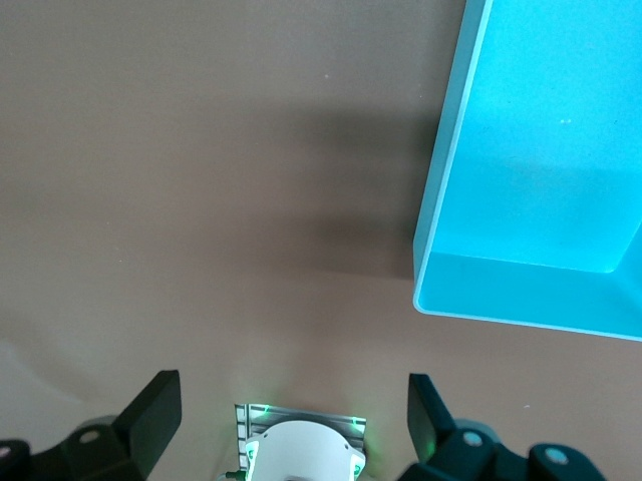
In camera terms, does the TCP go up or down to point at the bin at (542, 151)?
Should be up.
